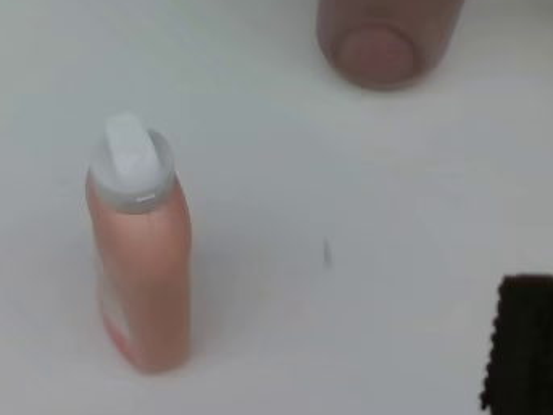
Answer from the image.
Q1. How far from the tips of my gripper is the pink bottle at [141, 264]? Measure in mm. Number only.
A1. 200

